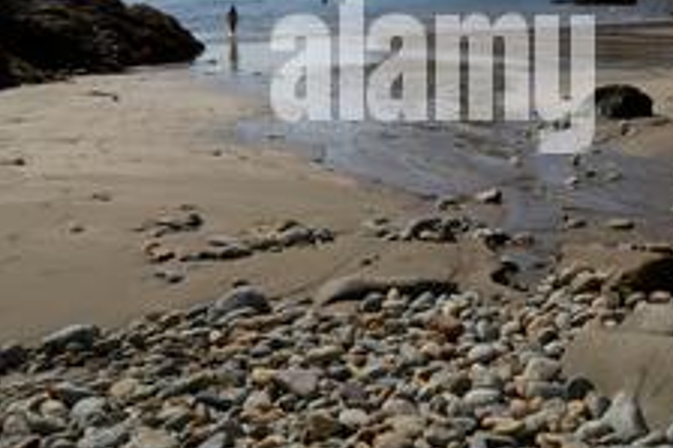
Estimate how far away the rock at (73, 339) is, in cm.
627.0
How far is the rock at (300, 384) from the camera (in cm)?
541.4
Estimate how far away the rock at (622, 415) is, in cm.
458.2
